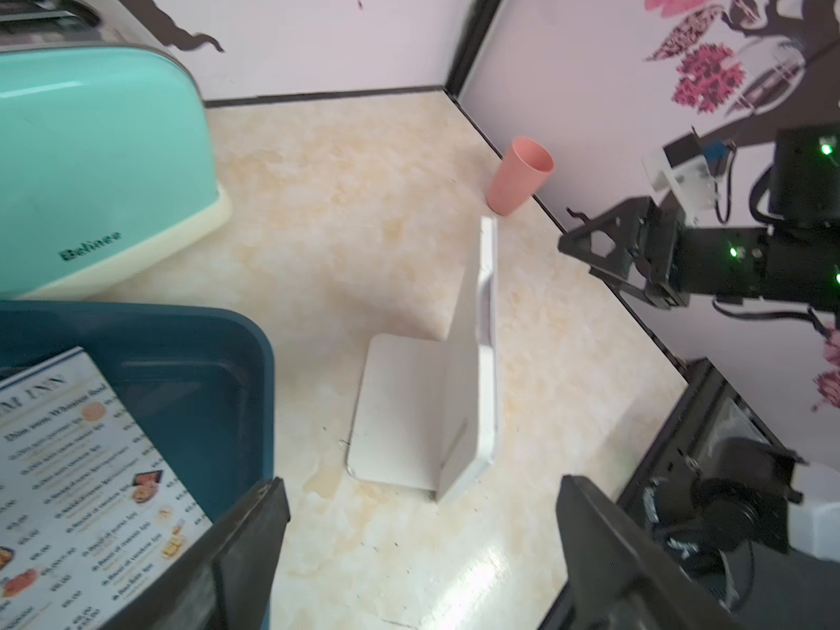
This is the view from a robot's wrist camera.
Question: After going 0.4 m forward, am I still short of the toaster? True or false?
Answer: false

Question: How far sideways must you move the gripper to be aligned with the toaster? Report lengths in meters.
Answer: left by 0.258

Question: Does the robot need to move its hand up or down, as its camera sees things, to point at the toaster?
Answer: up

